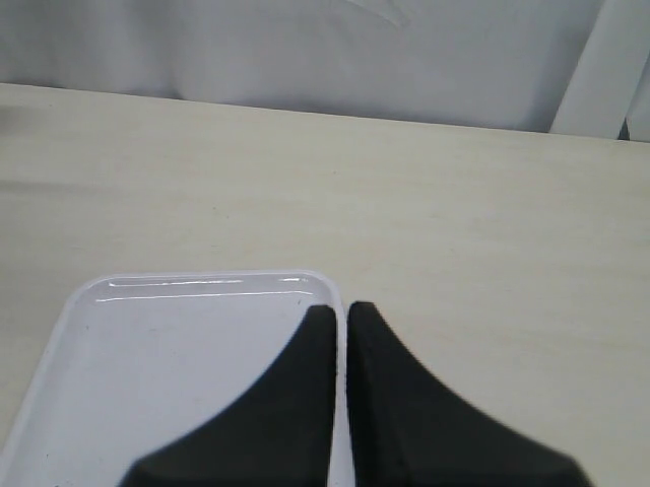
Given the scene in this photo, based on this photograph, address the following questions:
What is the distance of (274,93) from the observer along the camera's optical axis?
68.8cm

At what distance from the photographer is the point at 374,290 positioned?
1.328 feet

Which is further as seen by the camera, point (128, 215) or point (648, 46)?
point (648, 46)

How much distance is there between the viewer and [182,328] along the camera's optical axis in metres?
0.363

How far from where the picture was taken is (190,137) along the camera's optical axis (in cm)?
60.2

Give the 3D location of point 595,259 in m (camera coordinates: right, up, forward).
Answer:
(0.246, -0.032, 0.458)

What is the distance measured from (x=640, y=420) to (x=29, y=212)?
0.509 meters

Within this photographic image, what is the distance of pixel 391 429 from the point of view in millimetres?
64

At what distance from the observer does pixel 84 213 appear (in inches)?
18.28

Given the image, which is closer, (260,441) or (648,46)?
(260,441)

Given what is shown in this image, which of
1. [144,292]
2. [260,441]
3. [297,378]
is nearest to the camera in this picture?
[260,441]

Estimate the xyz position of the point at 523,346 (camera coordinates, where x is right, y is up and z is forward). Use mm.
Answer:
(145, -90, 367)

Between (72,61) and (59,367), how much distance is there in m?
0.502

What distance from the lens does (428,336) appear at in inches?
14.52

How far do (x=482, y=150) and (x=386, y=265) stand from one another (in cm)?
27.2

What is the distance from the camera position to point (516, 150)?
2.065ft

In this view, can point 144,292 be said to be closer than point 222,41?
Yes

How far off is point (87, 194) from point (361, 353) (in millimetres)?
468

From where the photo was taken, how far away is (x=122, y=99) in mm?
678

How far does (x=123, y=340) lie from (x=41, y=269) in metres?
0.108

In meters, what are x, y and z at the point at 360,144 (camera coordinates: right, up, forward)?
(0.044, 0.098, 0.617)

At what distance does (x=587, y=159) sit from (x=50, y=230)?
59.6cm

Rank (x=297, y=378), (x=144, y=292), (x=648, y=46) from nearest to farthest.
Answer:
(x=297, y=378), (x=144, y=292), (x=648, y=46)
